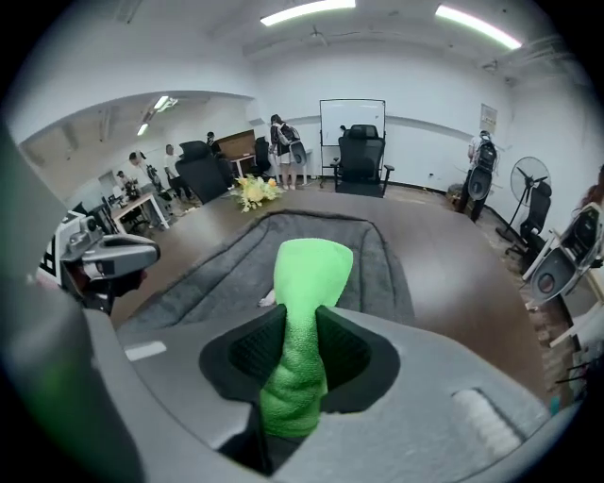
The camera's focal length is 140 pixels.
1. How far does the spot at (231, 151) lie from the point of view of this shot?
~3.60 meters
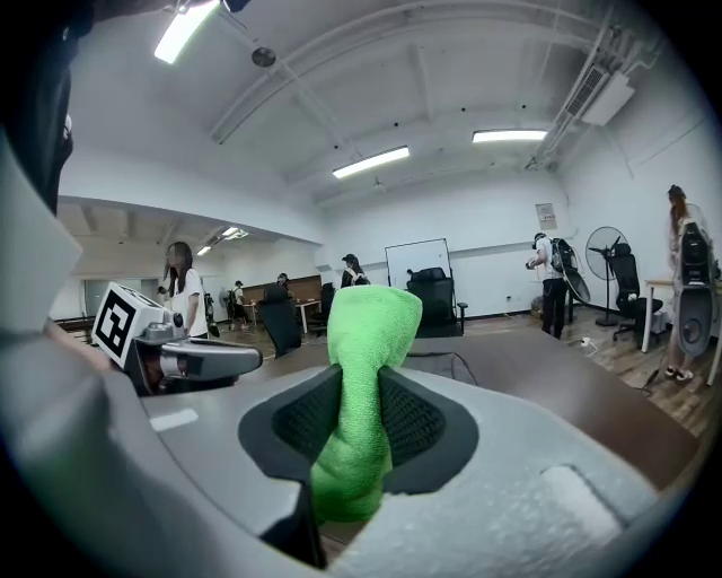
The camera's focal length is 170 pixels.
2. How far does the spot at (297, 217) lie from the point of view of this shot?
~3.21 meters
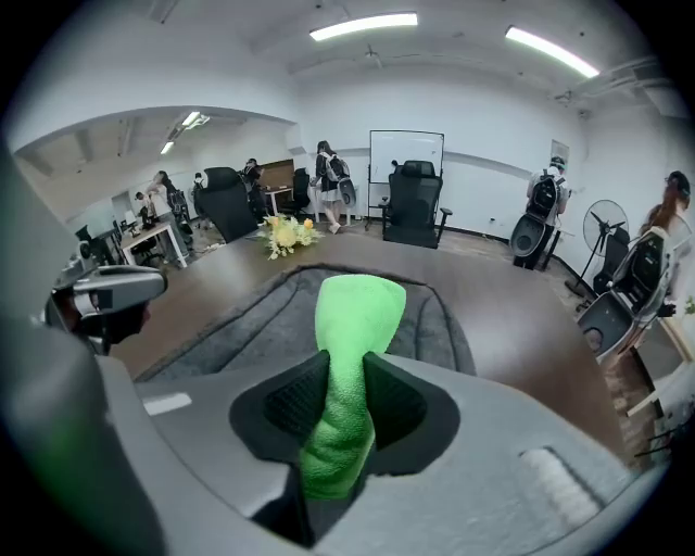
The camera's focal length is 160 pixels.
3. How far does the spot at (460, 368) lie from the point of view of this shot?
~0.14 meters
